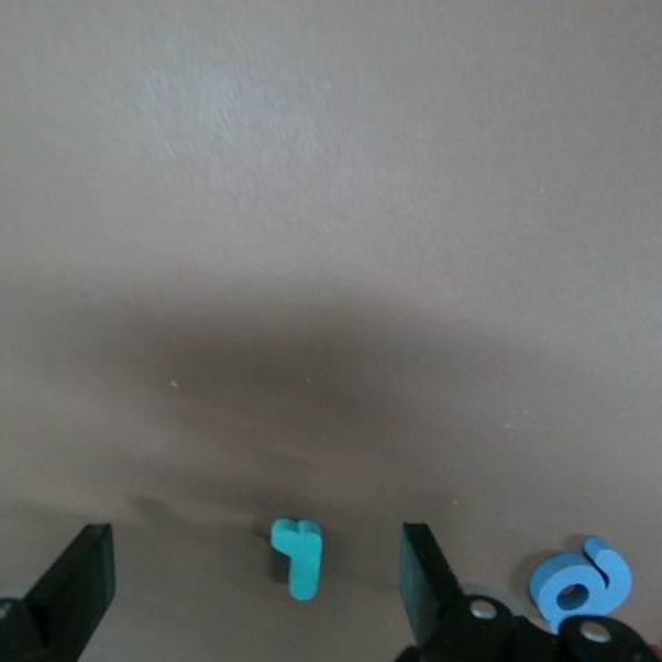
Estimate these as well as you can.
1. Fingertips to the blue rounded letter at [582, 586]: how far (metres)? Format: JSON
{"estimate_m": 0.116}
